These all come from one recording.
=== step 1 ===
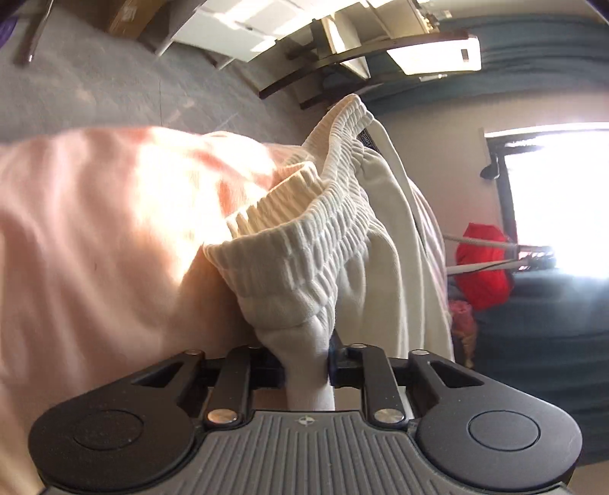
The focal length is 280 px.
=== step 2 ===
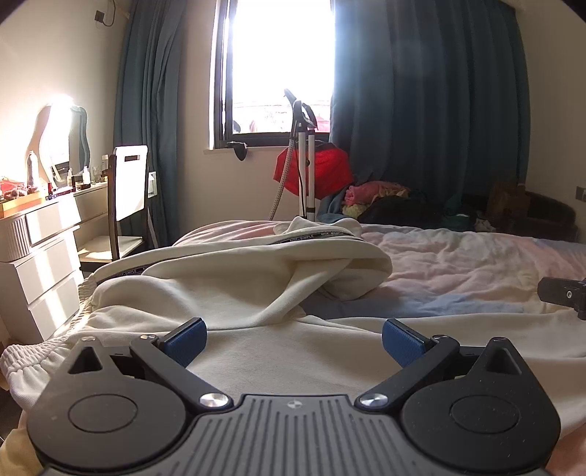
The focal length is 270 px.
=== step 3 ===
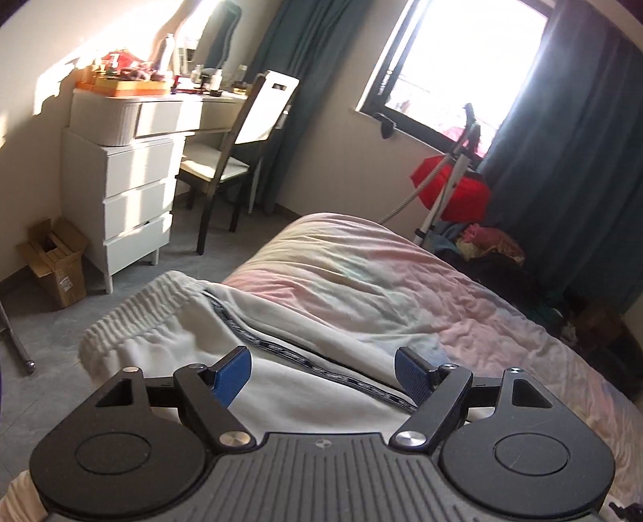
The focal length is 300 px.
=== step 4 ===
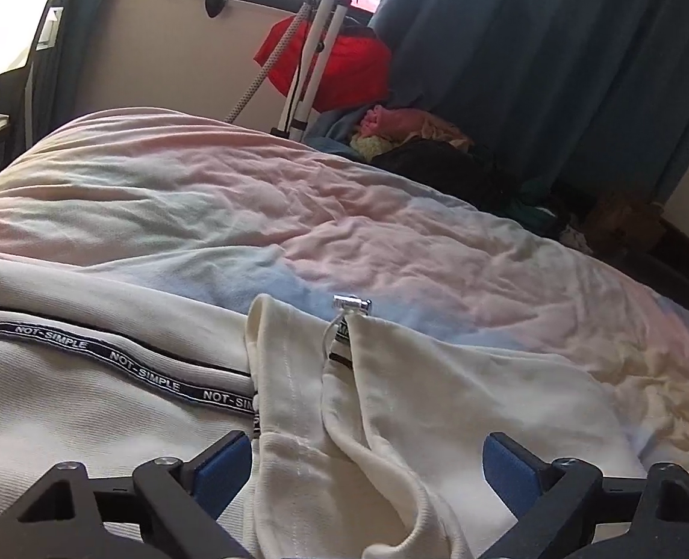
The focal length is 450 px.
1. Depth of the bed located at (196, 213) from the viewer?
~0.43m
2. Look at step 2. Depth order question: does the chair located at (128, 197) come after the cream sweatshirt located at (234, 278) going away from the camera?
yep
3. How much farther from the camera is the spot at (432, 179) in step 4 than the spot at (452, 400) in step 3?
1.11m
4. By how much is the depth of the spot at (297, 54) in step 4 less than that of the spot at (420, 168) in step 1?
0.33m
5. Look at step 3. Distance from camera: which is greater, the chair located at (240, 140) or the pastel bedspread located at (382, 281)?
the chair
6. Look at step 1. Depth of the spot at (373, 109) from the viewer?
~1.55m
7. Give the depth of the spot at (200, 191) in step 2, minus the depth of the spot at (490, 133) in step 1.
0.54m
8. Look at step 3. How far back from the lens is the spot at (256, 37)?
~1.40m
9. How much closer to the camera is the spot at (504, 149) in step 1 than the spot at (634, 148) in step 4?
0.39m
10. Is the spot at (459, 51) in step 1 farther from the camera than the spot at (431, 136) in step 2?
nope
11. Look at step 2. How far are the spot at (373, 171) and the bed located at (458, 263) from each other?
~1.18m
